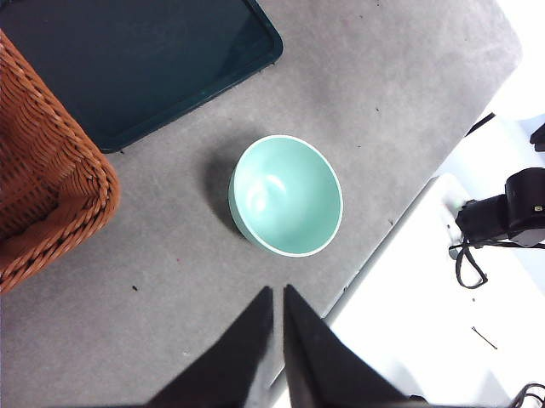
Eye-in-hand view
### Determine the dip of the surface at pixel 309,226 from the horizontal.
46 deg.

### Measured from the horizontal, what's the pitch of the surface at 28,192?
3 deg.

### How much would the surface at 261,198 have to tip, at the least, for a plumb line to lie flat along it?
86 deg.

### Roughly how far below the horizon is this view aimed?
58 deg.

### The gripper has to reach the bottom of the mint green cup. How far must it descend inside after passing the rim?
5.1 centimetres.

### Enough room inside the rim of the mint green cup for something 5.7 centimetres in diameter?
Yes.

